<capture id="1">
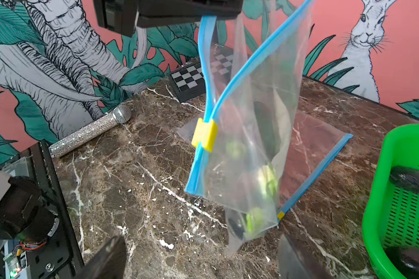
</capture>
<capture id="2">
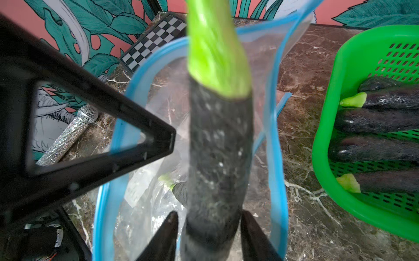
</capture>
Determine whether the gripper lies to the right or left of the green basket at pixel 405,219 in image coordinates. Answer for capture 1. left
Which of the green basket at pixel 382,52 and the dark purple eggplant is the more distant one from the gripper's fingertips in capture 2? green basket
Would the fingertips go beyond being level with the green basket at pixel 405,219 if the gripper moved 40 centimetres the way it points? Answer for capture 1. yes
